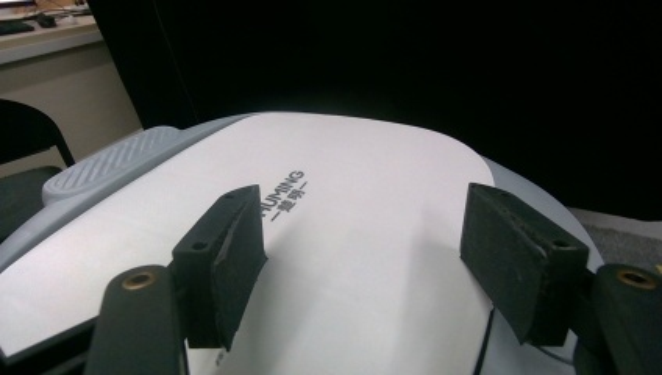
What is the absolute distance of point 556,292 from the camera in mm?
68

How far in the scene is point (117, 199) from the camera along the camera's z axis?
0.492ft

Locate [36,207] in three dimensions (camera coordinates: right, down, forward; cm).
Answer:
(-79.0, 5.4, 90.4)

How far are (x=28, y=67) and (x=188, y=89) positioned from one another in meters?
0.53

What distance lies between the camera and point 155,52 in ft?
4.19

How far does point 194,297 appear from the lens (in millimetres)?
68

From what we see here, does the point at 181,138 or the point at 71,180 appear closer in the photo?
the point at 71,180

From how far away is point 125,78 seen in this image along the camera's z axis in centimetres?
124.0

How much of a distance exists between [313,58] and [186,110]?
66.8 centimetres

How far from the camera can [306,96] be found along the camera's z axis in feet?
4.04

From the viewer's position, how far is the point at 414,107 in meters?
1.07

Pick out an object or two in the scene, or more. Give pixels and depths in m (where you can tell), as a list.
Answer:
- white lid (352, 235)
- ribbed grey handle (117, 160): 0.164 m
- printed lettering (283, 194)

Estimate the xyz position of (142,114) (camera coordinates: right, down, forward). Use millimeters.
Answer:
(-750, -290, 1351)

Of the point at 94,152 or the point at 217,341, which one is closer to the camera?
the point at 217,341

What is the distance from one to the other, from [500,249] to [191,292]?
71 mm

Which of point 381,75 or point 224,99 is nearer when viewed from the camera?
point 381,75

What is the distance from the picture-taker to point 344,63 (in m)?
1.10

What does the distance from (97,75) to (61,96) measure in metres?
0.16
